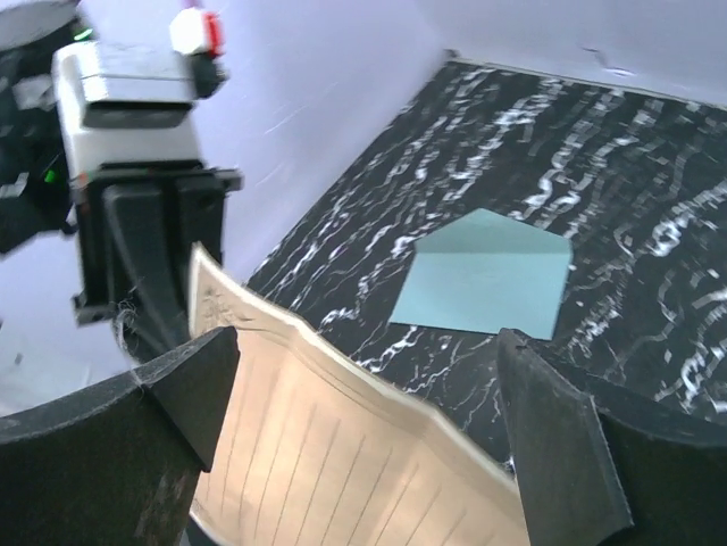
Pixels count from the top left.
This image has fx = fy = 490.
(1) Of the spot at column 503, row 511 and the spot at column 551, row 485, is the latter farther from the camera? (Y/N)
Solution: N
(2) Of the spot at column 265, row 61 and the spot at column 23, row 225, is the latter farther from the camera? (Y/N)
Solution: N
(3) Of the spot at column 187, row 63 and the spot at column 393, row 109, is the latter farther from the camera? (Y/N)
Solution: Y
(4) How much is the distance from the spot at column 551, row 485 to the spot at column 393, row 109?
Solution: approximately 92.1 centimetres
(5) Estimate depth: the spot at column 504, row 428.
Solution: approximately 49.4 centimetres
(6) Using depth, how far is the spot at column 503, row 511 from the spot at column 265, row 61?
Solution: approximately 81.3 centimetres
